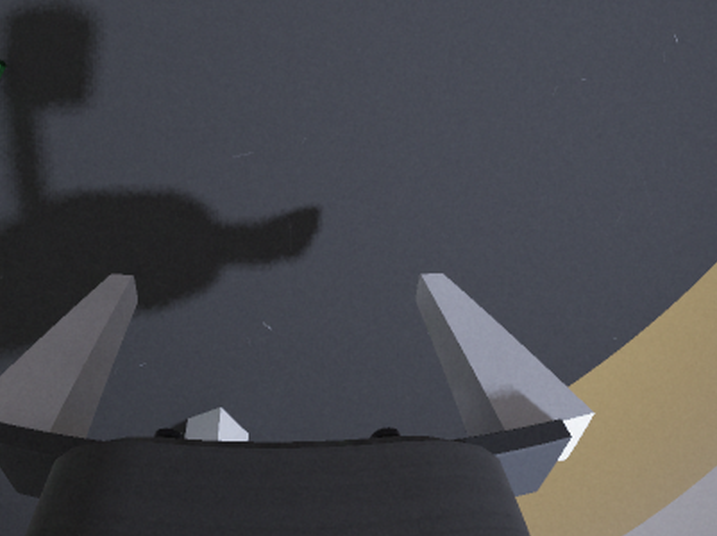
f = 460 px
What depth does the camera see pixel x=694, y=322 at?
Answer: 1632 millimetres
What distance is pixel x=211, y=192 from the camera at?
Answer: 204 millimetres
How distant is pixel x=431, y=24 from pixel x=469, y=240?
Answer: 114 millimetres
